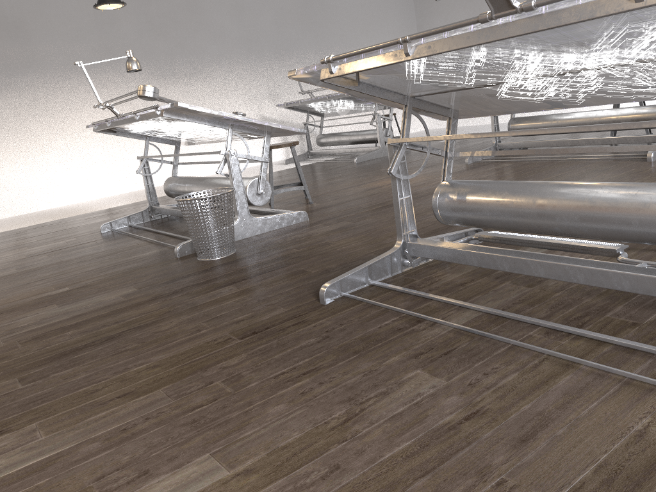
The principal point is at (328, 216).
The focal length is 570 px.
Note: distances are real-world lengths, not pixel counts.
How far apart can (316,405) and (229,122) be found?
8.09 ft

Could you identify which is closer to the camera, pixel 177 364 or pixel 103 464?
pixel 103 464

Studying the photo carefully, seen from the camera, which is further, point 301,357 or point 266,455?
point 301,357

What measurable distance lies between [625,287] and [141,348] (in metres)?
1.64

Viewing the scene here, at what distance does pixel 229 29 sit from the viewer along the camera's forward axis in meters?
8.99

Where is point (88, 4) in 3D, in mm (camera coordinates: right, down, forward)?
(-3274, -2896, 7742)

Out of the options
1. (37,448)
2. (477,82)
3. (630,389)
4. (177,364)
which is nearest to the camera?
(630,389)

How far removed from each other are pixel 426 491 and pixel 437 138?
52.5 inches

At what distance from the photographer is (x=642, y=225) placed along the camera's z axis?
1743 mm

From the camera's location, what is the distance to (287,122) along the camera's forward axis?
973 cm

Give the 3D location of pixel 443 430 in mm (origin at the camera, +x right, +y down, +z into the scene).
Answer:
(262, 484, 1285)

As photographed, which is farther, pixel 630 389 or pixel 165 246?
pixel 165 246

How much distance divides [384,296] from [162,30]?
24.2 ft

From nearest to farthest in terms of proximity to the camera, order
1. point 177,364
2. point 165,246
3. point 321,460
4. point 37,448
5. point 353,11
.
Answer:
point 321,460, point 37,448, point 177,364, point 165,246, point 353,11

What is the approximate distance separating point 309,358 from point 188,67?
7666 millimetres

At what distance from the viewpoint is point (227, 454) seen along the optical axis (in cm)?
132

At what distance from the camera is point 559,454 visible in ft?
3.74

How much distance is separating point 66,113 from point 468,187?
687 cm

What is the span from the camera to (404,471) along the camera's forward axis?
3.82 feet

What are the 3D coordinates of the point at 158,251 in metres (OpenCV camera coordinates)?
(-1.11, 0.23, 3.72)

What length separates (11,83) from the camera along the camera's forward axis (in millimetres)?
7268

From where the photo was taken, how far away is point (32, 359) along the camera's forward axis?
2130mm

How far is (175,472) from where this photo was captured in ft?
4.21
